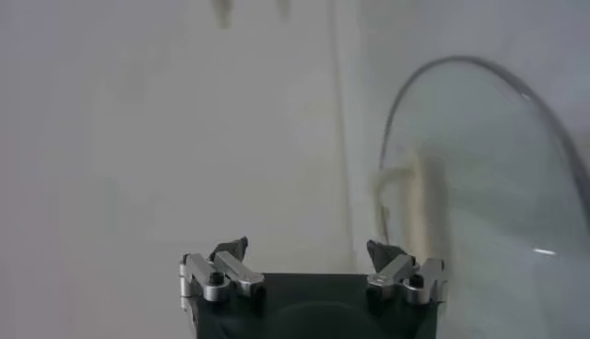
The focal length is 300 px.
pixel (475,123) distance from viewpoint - 8.7 inches
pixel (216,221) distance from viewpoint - 25.0 inches
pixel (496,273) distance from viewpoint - 8.6 inches
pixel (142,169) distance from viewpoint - 24.4 inches
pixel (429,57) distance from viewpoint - 10.6 inches
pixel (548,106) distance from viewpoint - 6.5 inches
